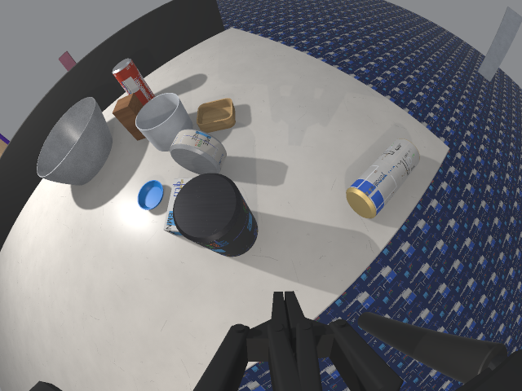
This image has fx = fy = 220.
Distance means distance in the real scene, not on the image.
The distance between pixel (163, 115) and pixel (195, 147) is 8 inches.
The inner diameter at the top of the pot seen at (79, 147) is 9 inches.
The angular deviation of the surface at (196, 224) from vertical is 90 deg.
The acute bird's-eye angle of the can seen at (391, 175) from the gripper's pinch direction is 39 deg.
